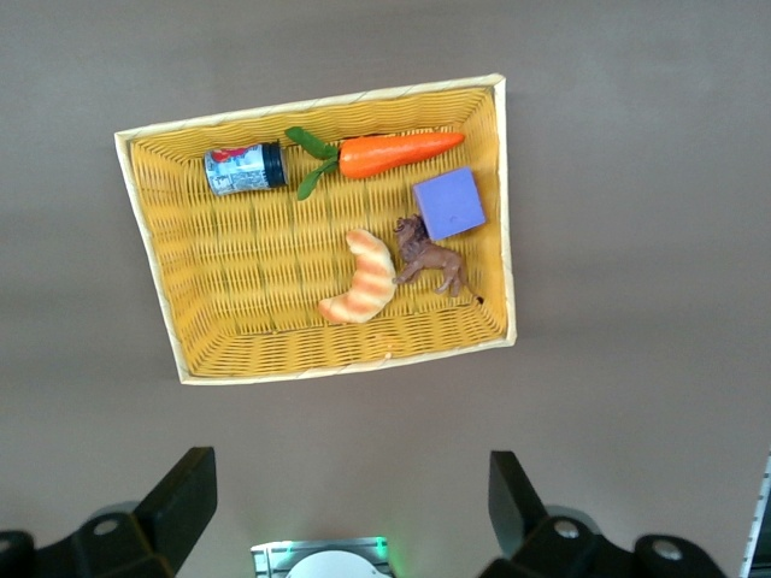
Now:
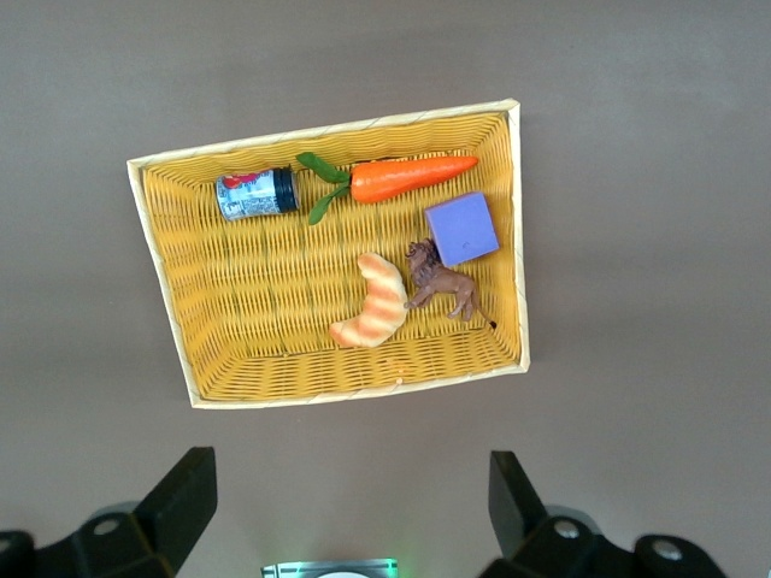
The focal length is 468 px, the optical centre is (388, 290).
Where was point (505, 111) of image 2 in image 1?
[491, 86]
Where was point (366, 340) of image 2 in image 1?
[355, 315]
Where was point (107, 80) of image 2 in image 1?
[94, 53]
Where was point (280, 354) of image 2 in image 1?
[269, 331]
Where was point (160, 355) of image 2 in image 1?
[149, 333]
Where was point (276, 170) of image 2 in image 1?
[265, 144]
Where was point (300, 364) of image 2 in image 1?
[290, 340]
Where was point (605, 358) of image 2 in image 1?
[590, 334]
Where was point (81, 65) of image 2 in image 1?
[66, 38]
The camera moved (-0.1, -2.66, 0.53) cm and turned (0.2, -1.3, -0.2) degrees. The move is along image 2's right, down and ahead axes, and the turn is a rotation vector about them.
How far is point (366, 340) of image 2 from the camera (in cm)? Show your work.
Same point in image 1: (355, 315)
Lens distortion: small
With the camera's turn undone = (355, 315) rotated by (-0.2, 1.3, 0.2) degrees = (366, 317)
Disparity in y = 317 - 340 = -23 px
Pixels from centre = 317 - 290 = 27 px
Depth = (focal length × move down - pixels from centre × move ahead) / disparity = (468 × (-2.66) - 27 × 0.53) / (-23) = (-1244.88 - 14.31) / (-23) = -1259.19 / (-23) = 54.7 cm
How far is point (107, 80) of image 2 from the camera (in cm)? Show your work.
Same point in image 1: (94, 53)
Lens distortion: small
With the camera's turn undone = (94, 53) rotated by (-0.2, 1.3, 0.2) degrees = (110, 57)
Disparity in y = 57 - 80 = -23 px
Pixels from centre = 57 - 290 = -233 px
Depth = (focal length × move down - pixels from centre × move ahead) / disparity = (468 × (-2.66) - (-233) × 0.53) / (-23) = (-1244.88 - (-123.49)) / (-23) = -1121.39 / (-23) = 48.8 cm
